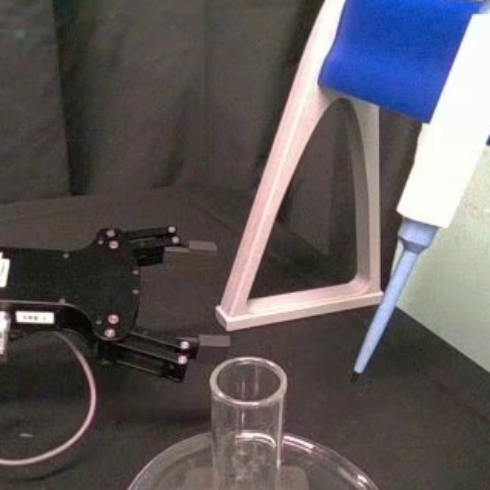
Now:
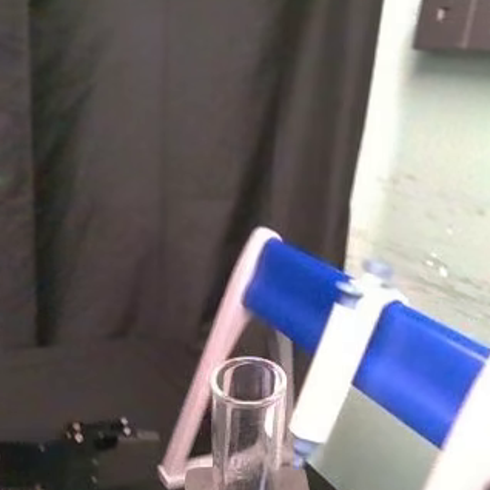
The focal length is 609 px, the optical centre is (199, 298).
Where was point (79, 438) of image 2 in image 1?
[114, 245]
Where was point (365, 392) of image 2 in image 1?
out of view
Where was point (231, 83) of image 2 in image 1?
out of view
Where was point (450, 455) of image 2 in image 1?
out of view
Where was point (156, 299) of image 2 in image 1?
[204, 139]
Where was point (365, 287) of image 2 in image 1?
out of view
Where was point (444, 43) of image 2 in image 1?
out of view
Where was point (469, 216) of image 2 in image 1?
out of view
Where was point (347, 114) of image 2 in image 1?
out of view
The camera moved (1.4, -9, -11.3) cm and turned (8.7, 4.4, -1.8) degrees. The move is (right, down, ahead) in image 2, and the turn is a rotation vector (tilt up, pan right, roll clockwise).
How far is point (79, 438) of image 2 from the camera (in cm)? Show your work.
Same point in image 1: (114, 245)
Lens distortion: small
Corrected for the turn = (114, 245) rotated by (-8.7, -4.4, 1.8) degrees = (66, 334)
Disparity in y = 334 - 438 = -104 px
Pixels from centre = 334 - 298 = 36 px
Depth = (focal length * move down - pixels from centre * move ahead) / disparity = (609 * (-9) - 36 * (-11.3)) / (-104) = (-5481 - (-406.8)) / (-104) = -5074.2 / (-104) = 48.8 cm
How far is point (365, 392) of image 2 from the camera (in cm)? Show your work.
Same point in image 1: out of view, so can't triangulate
Depth by eye ≈ 43.6 cm
